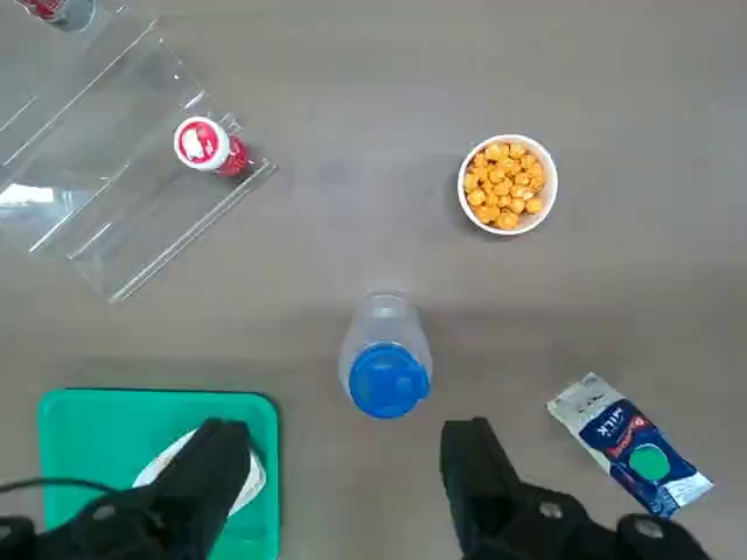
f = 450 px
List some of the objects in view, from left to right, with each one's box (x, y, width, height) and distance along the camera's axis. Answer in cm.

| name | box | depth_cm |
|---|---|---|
| clear plastic tray | [0, 8, 274, 293] | 60.2 |
| green tray | [39, 388, 241, 172] | 64.8 |
| clear bottle blue lid | [349, 343, 81, 76] | 37.7 |
| white bowl | [458, 134, 100, 102] | 53.4 |
| orange snack ball | [463, 173, 16, 21] | 53.7 |
| orange snack ball | [467, 188, 20, 18] | 53.4 |
| orange snack ball | [474, 205, 24, 19] | 54.4 |
| orange snack ball | [488, 167, 17, 17] | 53.7 |
| orange snack ball | [493, 178, 21, 18] | 53.9 |
| orange snack ball | [495, 210, 23, 20] | 54.8 |
| orange snack ball | [509, 198, 16, 17] | 54.3 |
| orange snack ball | [509, 144, 17, 15] | 53.8 |
| orange snack ball | [525, 197, 19, 18] | 54.1 |
| blue snack packet | [547, 373, 166, 145] | 48.3 |

